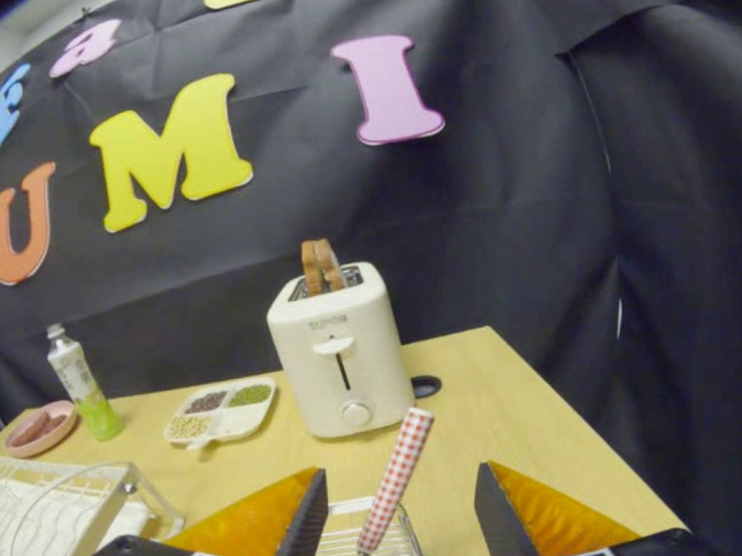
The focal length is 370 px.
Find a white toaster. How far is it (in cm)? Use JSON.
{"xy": [331, 327], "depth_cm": 34.8}
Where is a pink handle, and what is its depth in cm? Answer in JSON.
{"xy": [414, 431], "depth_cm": 15.3}
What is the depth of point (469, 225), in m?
0.683
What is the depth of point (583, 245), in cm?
70.6
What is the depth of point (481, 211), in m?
0.677
